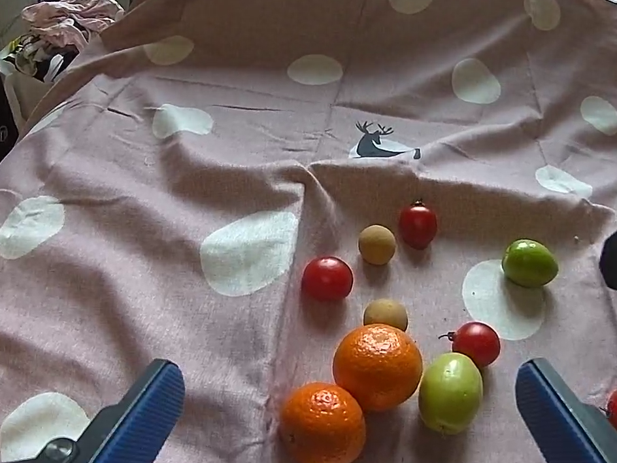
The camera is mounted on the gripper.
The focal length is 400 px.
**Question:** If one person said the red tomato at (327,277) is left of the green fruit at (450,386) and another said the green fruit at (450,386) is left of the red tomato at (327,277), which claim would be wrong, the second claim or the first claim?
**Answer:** The second claim

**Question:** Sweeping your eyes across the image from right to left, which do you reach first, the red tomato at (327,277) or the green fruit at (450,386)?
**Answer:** The green fruit

